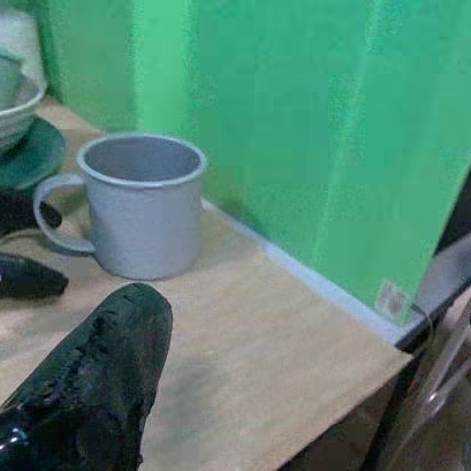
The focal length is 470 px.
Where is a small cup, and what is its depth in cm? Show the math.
Pixel: (142, 247)
Opposite edges: (33, 197), (201, 211)
Apparent size = √((201 − 33)² + (211 − 197)²) = 169 px
Actual size ≈ 10.8 cm
Depth = focal length × actual size / apparent size = 470 × 10.8 / 169 = 30.0 cm
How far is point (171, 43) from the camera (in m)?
0.39
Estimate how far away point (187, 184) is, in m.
0.29
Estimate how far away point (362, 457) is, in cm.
91.9
